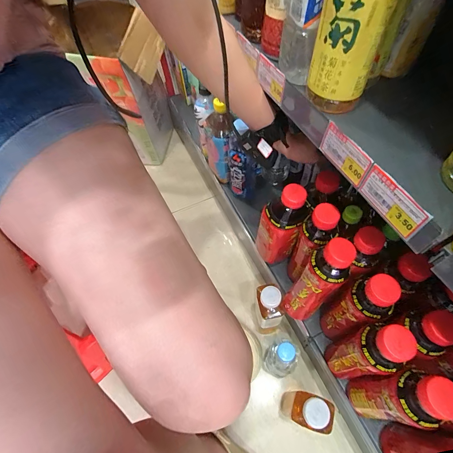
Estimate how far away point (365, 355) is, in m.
0.372
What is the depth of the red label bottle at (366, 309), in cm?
43.4
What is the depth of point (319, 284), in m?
0.414
